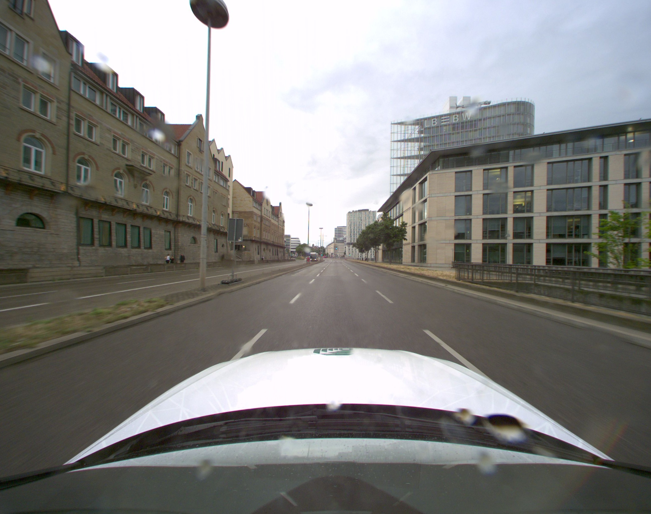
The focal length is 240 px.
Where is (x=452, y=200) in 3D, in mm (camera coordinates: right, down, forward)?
(18832, -8401, 37484)

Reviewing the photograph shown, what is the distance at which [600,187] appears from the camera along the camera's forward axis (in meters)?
32.5

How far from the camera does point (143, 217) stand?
26027 millimetres

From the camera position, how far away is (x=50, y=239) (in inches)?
688

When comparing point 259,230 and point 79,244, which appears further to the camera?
point 259,230

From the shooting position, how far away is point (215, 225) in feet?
138

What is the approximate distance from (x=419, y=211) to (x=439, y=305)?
3933cm

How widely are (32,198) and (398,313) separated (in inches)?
972

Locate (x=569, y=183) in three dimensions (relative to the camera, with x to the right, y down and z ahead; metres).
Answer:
(31.79, -9.51, 32.35)

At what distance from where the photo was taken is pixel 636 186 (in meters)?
30.4

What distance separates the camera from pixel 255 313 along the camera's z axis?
6726 millimetres

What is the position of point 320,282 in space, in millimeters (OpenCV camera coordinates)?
(-622, 1647, 15206)

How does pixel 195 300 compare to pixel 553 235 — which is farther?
pixel 553 235

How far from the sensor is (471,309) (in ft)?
22.5

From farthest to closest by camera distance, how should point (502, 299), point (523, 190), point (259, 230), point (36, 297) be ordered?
1. point (259, 230)
2. point (523, 190)
3. point (36, 297)
4. point (502, 299)

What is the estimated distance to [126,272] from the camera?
64.1ft

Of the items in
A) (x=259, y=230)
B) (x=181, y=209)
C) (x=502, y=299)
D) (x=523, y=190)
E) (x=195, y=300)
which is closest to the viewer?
(x=502, y=299)

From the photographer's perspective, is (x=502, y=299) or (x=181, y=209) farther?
(x=181, y=209)

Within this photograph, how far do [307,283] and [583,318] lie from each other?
1097cm

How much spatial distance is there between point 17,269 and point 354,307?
2227 cm

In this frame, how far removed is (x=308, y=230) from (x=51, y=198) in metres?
36.4

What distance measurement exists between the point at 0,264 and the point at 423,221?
44945mm

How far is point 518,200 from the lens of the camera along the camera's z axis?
38780mm
